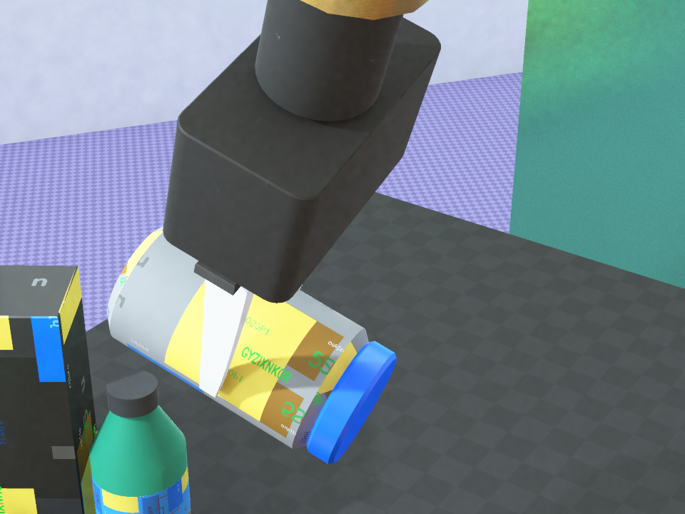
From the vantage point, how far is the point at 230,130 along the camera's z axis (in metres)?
0.432

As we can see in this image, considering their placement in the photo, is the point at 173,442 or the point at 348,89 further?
the point at 173,442

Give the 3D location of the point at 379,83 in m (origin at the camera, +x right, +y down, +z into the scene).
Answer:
(0.013, -0.062, 0.442)

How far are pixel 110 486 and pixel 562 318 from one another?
1.584 feet

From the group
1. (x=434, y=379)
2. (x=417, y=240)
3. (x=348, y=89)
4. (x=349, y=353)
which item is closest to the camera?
(x=348, y=89)

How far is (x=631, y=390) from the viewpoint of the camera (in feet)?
3.213

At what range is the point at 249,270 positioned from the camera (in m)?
0.460

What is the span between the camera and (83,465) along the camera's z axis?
0.757m

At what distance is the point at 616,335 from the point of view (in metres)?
1.050

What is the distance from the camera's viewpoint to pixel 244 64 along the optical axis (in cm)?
45.3

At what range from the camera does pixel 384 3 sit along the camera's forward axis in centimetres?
38.7

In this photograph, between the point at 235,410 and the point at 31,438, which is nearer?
the point at 235,410

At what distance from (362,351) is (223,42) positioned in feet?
9.676

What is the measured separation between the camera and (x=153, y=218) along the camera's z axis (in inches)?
116.44

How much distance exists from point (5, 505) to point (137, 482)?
9.1 centimetres

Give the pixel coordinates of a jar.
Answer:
(275, 358)

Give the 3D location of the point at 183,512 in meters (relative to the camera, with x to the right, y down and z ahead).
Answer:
(-0.097, 0.157, 0.757)

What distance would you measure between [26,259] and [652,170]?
1.563 meters
